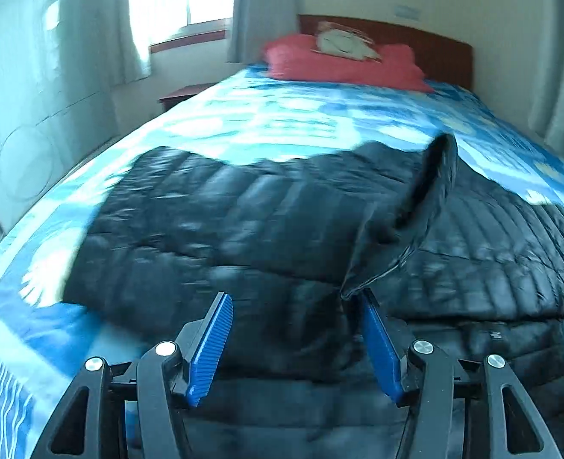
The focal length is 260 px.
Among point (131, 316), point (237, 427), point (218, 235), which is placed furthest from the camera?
point (218, 235)

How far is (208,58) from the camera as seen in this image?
140.0 cm

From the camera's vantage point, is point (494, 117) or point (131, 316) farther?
point (494, 117)

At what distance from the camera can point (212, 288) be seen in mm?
161

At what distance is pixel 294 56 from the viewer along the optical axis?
1047 millimetres

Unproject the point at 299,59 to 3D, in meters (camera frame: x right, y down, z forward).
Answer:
(0.073, -0.795, 1.037)

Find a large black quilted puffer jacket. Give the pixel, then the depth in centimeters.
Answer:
(249, 226), 19.4 centimeters

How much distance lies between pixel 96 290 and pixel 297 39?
55.94 inches

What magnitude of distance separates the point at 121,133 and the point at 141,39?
0.851 m

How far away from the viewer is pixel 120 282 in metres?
0.163

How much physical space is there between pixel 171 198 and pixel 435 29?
174.7 cm

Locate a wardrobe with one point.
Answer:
[13, 116]

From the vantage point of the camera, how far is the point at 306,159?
345mm

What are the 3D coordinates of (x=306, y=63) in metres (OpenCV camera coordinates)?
(0.106, -0.762, 1.027)

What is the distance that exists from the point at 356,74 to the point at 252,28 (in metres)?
0.714

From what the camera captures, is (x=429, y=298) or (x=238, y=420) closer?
(x=238, y=420)

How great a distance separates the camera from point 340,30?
39.98 inches

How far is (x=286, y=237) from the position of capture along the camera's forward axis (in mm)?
185

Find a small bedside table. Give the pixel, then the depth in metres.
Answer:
(181, 94), 1.355 metres

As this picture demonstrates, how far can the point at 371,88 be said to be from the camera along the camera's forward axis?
35.91 inches
